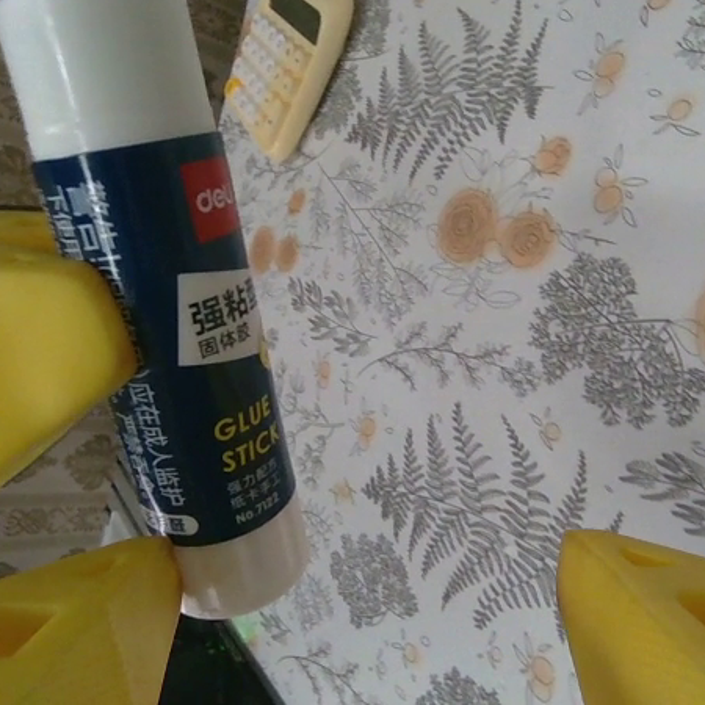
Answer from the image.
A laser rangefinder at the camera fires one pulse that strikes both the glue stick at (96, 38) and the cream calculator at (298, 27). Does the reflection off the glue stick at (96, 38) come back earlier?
yes
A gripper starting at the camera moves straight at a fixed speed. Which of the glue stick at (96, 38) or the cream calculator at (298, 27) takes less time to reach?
the glue stick
